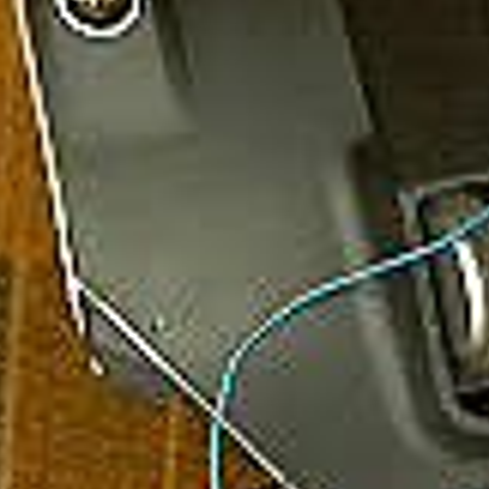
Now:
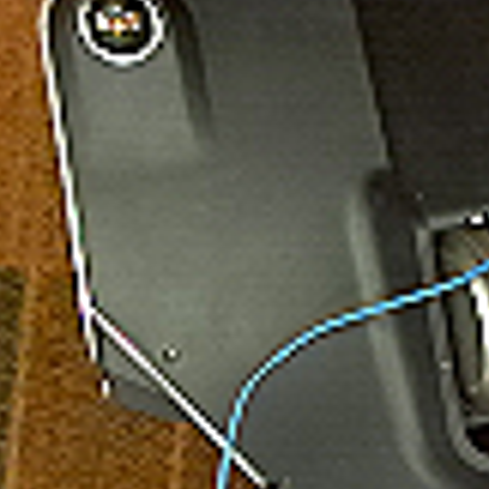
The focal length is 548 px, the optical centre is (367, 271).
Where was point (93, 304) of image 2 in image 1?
[76, 274]
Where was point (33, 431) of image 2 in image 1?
[26, 419]
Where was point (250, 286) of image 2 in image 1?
[236, 256]
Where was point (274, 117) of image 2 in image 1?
[256, 88]
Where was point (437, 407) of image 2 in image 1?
[425, 371]
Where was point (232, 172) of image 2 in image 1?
[214, 143]
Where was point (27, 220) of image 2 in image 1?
[14, 207]
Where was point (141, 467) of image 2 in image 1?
[136, 451]
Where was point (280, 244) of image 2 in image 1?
[265, 214]
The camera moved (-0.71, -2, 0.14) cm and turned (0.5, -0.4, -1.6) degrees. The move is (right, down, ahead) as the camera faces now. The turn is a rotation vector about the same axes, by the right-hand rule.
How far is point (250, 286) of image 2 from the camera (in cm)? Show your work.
In image 1: (236, 256)
Lens distortion: small
Corrected for the turn = (236, 256) rotated by (-0.5, 0.4, 1.6) degrees = (240, 257)
Shift in y = 257 - 286 = -29 px
Pixels from centre = 257 - 271 = -14 px
Depth = (focal length × move down - pixels from centre × move ahead) / shift = (548 × (-2) - (-14) × 0.14) / (-29) = (-1096 - (-1.96)) / (-29) = -1094.04 / (-29) = 37.7 cm
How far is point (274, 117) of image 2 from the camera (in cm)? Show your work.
In image 1: (256, 88)
Lens distortion: small
Corrected for the turn = (256, 88) rotated by (-0.5, 0.4, 1.6) degrees = (265, 91)
Shift in y = 91 - 117 = -26 px
Pixels from centre = 91 - 271 = -180 px
Depth = (focal length × move down - pixels from centre × move ahead) / shift = (548 × (-2) - (-180) × 0.14) / (-26) = (-1096 - (-25.2)) / (-26) = -1070.8 / (-26) = 41.2 cm
